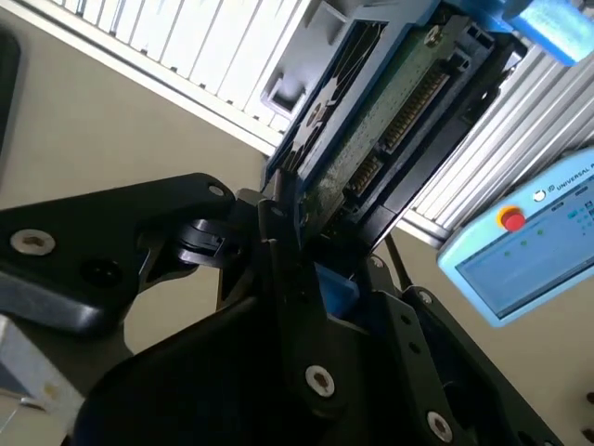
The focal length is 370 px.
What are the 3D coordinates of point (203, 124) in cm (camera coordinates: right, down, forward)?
(-33.0, -35.0, 132.3)

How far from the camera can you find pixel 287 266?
0.308 ft

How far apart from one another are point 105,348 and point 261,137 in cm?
47.3

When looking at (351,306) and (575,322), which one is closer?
(351,306)

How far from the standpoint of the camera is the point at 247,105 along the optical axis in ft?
1.62

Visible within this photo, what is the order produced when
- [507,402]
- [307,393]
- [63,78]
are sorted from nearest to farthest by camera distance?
[307,393], [507,402], [63,78]

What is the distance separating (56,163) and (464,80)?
1652 mm

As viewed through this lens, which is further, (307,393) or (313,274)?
(313,274)

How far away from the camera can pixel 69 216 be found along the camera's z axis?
0.252 ft

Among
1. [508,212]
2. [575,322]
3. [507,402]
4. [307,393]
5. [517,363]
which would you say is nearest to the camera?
[307,393]

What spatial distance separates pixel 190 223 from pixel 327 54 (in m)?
0.41

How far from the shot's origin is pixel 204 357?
69mm

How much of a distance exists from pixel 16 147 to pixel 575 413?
9.832 feet

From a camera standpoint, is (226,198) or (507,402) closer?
(507,402)

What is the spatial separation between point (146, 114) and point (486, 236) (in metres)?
1.19

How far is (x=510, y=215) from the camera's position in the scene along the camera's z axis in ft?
1.70

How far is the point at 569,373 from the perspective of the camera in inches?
71.80

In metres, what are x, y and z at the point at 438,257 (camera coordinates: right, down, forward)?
(0.222, 0.057, 0.570)

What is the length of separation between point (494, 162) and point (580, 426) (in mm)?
2383

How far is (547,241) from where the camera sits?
1.828ft

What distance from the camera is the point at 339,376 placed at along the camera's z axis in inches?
2.76

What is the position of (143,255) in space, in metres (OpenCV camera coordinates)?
(-0.038, 0.009, 0.090)

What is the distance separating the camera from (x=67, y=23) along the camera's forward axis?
0.45 meters
